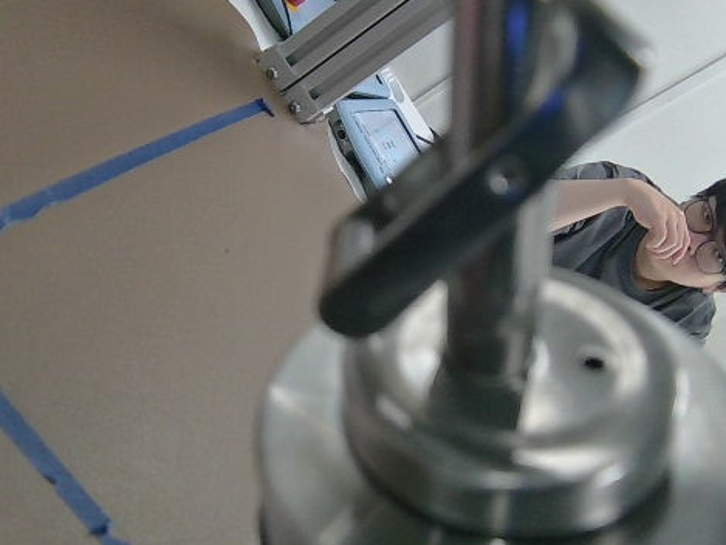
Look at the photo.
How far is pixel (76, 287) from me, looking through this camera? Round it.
Roughly 13 inches

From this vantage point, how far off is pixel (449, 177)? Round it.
Roughly 4 inches

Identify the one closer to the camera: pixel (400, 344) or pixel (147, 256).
Pixel (400, 344)

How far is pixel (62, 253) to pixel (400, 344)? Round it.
Roughly 10 inches

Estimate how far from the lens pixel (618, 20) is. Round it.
Roughly 4 inches

